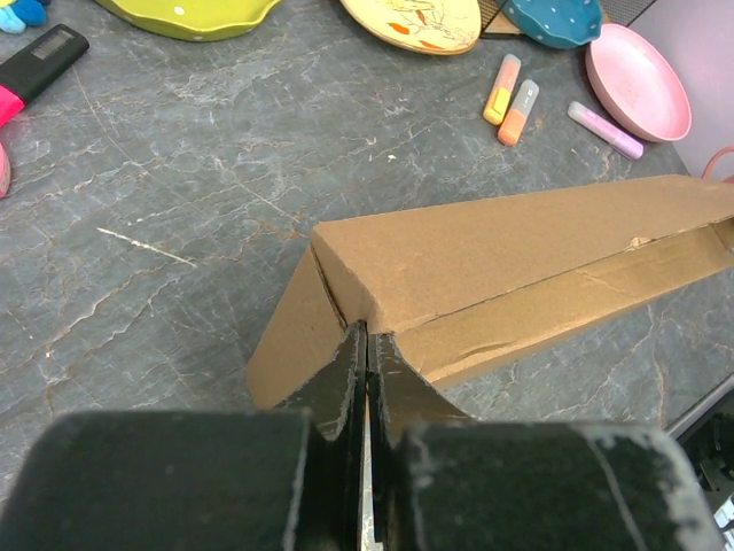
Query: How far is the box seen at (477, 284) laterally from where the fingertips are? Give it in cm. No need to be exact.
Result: Right 4 cm
